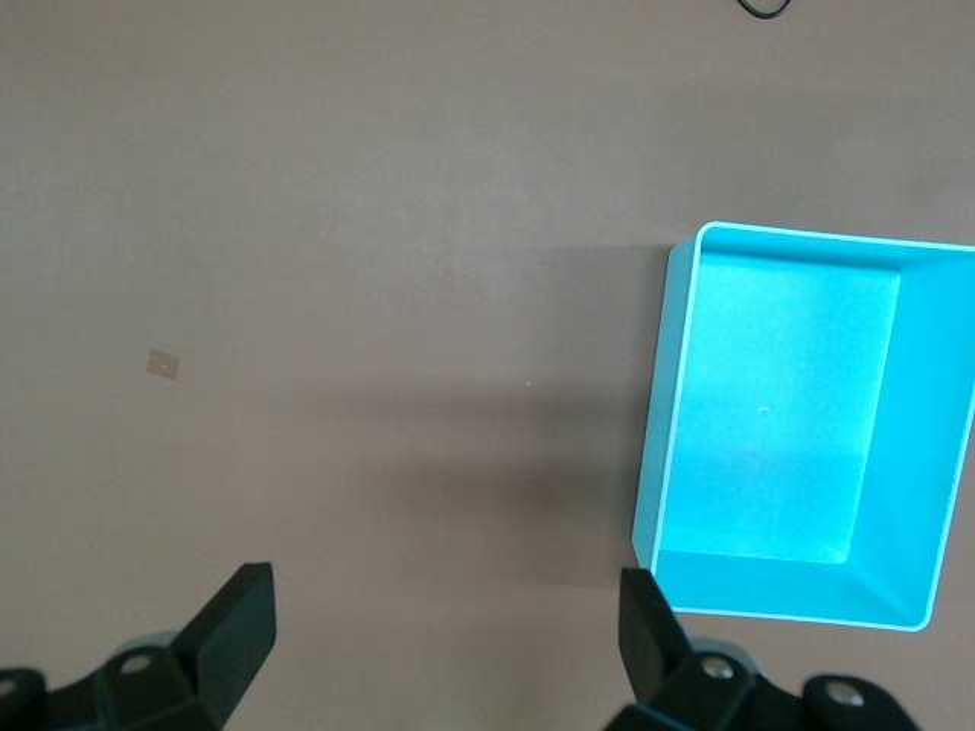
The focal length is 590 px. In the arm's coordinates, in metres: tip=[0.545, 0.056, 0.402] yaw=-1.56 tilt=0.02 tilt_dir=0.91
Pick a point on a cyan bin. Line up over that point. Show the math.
Cyan bin: pixel (666, 411)
Spot straight below the gripper: (483, 386)
Error right in the image ≈ 0.156 m
Error up in the image ≈ -0.014 m
Image right, in the arm's axes = (cos(yaw), sin(yaw)) = (cos(-1.56), sin(-1.56)) = (0.011, -1.000)
Image up, in the arm's axes = (-sin(yaw), cos(yaw)) = (1.000, 0.011)
Move = error right × image right + error up × image up = 0.156 × (0.011, -1.000) + (-0.014) × (1.000, 0.011) = (-0.012, -0.156) m
New position = tip + move = (0.545, 0.056) + (-0.012, -0.156) = (0.533, -0.100) m
Length of the move = √((-0.012)² + (-0.156)²) = 0.156 m
Lined up already (within 0.02 m)? 0.156 ≥ 0.02, so no
